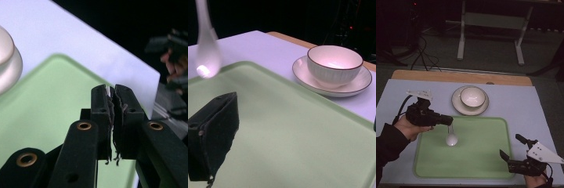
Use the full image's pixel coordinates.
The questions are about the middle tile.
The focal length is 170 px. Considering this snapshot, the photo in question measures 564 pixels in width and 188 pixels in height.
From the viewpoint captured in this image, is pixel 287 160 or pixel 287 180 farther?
pixel 287 160

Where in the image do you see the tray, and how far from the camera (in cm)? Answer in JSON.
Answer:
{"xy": [280, 129], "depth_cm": 27.6}

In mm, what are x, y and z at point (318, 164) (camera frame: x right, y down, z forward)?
(50, 95, 227)

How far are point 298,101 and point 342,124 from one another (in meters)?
0.09

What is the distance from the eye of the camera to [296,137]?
0.26 m

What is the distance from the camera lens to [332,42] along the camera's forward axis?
6.195ft

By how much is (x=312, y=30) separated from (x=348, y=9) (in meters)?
0.44

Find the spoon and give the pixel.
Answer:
[207,50]

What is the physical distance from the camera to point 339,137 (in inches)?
10.37

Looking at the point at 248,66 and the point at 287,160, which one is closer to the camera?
the point at 287,160

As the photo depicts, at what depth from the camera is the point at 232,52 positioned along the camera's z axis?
52.3 centimetres

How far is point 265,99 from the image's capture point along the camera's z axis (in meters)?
0.34

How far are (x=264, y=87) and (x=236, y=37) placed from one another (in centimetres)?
34.0

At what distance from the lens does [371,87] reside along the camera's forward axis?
38.8cm

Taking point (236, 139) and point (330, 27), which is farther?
point (330, 27)

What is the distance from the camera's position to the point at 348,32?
1.89 m

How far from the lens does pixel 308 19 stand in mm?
1824

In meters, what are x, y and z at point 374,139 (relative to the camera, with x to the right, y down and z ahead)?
(0.146, 0.072, 0.259)
